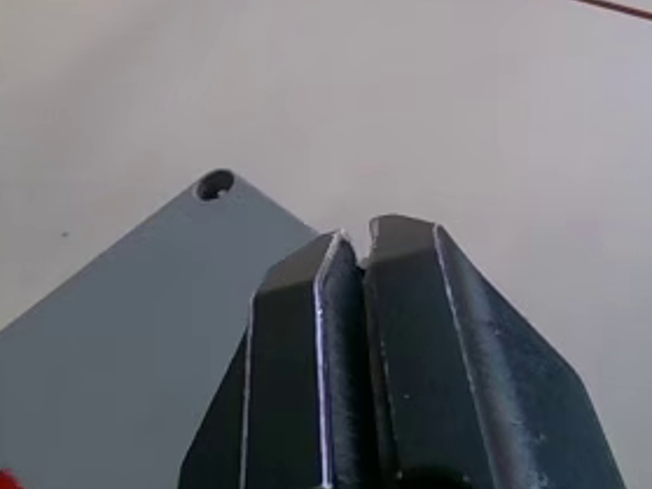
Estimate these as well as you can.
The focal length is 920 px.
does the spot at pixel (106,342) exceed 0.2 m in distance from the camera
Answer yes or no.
No.
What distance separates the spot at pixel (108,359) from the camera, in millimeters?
137 mm.
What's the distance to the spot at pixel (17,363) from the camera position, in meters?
0.144 m.
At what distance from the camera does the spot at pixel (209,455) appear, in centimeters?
7.0 cm.
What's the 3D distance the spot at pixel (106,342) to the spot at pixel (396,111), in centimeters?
13.2 cm.
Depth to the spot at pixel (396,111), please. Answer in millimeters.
250 mm.
